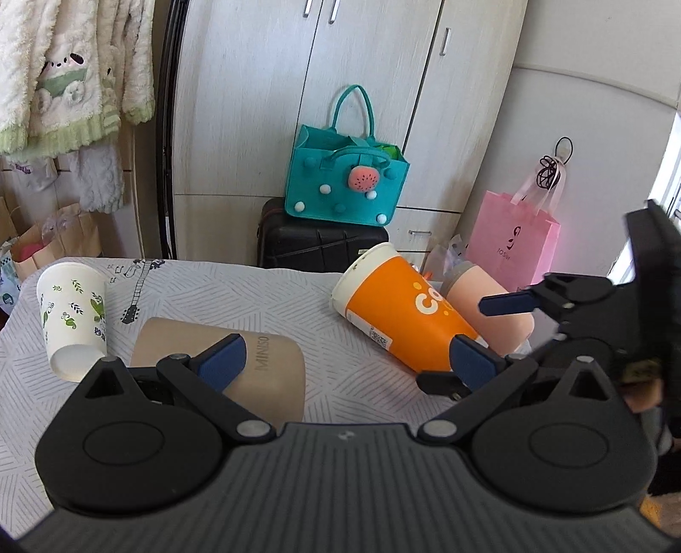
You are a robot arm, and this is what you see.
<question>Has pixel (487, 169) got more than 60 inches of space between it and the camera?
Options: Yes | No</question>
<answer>No</answer>
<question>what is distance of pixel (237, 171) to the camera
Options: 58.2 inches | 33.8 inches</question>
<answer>33.8 inches</answer>
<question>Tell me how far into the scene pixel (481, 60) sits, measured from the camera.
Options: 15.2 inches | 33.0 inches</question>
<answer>33.0 inches</answer>
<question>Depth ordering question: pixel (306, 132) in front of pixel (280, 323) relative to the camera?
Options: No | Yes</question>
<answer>No</answer>
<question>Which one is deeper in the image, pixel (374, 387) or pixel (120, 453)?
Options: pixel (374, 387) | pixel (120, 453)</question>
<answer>pixel (374, 387)</answer>
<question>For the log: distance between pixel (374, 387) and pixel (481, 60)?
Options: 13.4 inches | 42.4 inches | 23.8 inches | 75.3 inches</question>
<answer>42.4 inches</answer>
